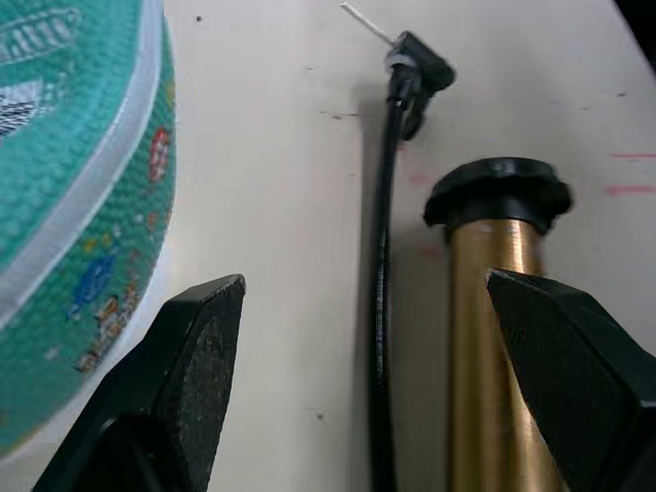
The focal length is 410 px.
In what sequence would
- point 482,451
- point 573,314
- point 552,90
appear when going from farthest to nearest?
1. point 552,90
2. point 482,451
3. point 573,314

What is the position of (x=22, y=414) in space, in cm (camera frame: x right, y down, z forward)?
(-5.1, 2.8, 6.8)

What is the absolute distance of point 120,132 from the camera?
71 mm

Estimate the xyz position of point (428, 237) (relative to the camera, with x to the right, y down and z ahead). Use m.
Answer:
(0.039, -0.003, 0.154)

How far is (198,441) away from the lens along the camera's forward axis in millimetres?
66

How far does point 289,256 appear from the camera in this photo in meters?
0.144

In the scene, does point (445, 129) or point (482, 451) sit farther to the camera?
point (445, 129)

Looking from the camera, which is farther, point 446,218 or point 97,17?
point 446,218

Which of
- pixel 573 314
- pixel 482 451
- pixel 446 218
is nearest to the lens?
pixel 573 314

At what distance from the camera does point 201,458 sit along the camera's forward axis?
0.219 ft

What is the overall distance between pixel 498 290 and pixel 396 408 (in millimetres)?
52

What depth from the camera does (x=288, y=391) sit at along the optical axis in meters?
0.122

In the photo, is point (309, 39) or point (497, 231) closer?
point (497, 231)

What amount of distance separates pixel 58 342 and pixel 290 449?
0.071 m

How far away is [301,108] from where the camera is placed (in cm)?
17.9

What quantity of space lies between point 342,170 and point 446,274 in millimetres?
57

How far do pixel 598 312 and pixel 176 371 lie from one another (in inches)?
2.77

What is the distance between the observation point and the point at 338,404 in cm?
12.0

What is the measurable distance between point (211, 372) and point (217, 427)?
0.011 metres

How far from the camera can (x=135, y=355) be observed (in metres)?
0.064

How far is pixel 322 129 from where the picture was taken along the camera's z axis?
0.567 feet

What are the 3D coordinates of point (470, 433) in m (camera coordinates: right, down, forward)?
(0.041, 0.053, 0.113)
